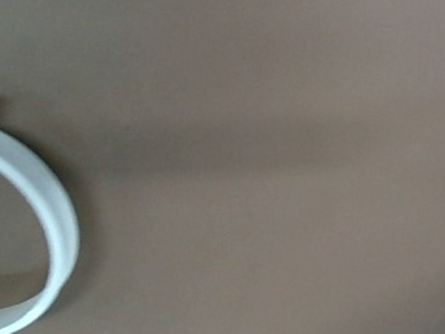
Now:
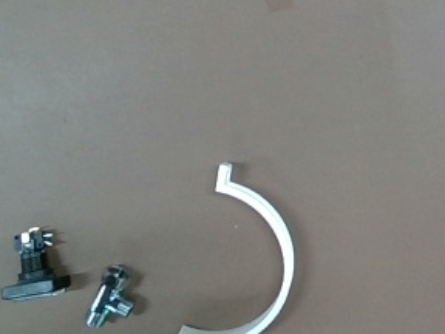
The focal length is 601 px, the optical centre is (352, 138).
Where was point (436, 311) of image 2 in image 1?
[271, 322]
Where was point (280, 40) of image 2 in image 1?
out of view
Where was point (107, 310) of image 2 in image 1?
out of view
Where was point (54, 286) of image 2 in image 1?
out of view
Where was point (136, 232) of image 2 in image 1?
out of view
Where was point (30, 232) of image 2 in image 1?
out of view
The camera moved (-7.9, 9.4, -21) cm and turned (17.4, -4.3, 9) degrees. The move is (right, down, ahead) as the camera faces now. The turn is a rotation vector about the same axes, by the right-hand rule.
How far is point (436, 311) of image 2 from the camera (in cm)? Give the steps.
Same point in image 1: (271, 322)
Lens distortion: small
Without the rotation = (271, 322) rotated by (-17.4, 4.3, -9) degrees = (358, 556)
Parallax in y = 556 - 311 = 245 px
Pixels from centre = 556 - 138 = 418 px
Depth = (focal length * move down - pixels from centre * move ahead) / parallax = (601 * 9.4 - 418 * (-21)) / 245 = (5649.4 - (-8778)) / 245 = 14427.4 / 245 = 58.9 cm
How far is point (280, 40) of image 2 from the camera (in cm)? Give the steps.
Same point in image 1: out of view, so can't triangulate
Estimated depth ≈ 56.7 cm
